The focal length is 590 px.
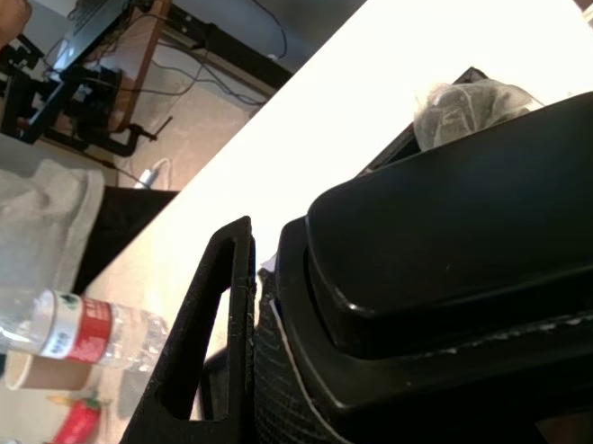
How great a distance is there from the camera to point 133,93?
3.546 feet

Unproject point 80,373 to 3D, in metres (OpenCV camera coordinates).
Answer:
(-0.254, 0.178, 0.656)

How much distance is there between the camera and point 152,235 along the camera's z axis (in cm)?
67.0

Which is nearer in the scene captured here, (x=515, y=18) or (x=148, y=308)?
(x=515, y=18)

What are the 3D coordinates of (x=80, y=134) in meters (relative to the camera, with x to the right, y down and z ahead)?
(-0.420, -0.169, 1.118)

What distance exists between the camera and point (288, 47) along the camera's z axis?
5.927 ft

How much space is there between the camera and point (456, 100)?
0.264 m

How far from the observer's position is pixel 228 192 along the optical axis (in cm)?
57.3

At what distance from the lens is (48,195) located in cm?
78.0

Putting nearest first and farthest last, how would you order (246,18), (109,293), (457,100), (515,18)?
1. (457,100)
2. (515,18)
3. (109,293)
4. (246,18)

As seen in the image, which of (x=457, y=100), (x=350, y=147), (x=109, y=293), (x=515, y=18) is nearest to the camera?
(x=457, y=100)

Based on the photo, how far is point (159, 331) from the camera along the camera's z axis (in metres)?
0.590

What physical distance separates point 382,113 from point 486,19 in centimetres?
9.2

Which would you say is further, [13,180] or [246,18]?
[246,18]

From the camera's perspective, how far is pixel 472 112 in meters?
0.256

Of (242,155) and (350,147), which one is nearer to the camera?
(350,147)

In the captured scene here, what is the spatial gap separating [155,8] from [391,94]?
2.651 ft

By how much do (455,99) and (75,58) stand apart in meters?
1.225

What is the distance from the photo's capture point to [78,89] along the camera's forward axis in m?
1.111

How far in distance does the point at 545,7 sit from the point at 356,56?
0.503 feet

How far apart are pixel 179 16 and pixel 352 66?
3.293 ft

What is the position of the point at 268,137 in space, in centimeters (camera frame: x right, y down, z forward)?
(-2.7, -7.7, 54.6)

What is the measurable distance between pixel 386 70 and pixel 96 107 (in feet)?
2.609
